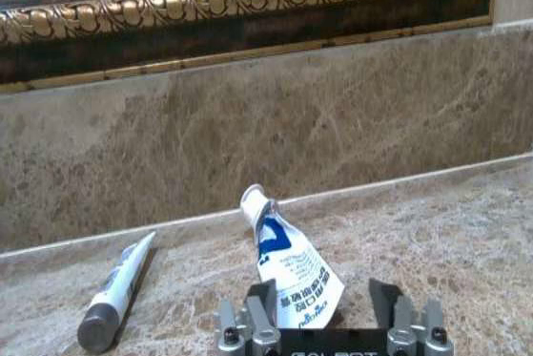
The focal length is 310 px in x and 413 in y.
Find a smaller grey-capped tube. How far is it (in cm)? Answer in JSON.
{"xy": [114, 292], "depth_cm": 22.4}
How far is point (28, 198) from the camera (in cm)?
32.5
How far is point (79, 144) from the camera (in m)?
0.320
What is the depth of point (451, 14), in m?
0.344
